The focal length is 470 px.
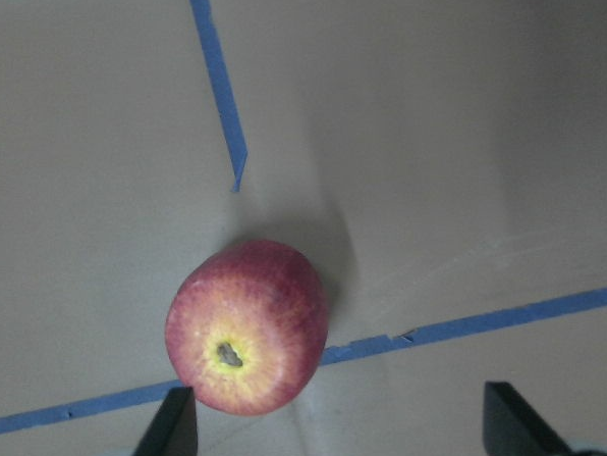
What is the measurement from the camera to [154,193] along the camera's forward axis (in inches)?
10.07

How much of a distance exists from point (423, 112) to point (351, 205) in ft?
0.194

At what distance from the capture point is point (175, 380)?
0.883 feet

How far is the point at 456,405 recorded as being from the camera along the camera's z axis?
258 mm

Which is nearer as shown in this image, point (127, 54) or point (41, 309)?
point (127, 54)

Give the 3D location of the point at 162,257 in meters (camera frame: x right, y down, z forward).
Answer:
(-0.077, 0.016, 0.260)

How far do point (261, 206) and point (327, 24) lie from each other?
9.8cm

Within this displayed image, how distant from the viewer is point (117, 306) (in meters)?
0.266

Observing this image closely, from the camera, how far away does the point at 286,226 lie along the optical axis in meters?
0.253

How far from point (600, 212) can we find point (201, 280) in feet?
0.654

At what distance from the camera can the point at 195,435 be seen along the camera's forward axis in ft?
0.481

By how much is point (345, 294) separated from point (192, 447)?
0.129 metres

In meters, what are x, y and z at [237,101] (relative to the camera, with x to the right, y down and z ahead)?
(-0.034, -0.066, 0.246)

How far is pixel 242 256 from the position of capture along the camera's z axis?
21.0 cm

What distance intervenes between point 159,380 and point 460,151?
0.678 feet

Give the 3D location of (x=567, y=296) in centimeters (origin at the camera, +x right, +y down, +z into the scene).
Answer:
(13.7, 3.5, 24.6)

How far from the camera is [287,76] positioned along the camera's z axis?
9.54 inches

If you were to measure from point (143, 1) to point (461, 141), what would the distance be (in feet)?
0.587

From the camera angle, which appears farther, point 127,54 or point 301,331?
point 127,54

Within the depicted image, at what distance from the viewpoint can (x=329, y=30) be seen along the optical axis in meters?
0.238

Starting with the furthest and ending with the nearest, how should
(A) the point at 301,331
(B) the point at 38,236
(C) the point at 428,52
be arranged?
(B) the point at 38,236, (C) the point at 428,52, (A) the point at 301,331

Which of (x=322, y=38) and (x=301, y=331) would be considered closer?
(x=301, y=331)

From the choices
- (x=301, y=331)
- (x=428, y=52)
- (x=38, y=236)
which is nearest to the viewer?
(x=301, y=331)
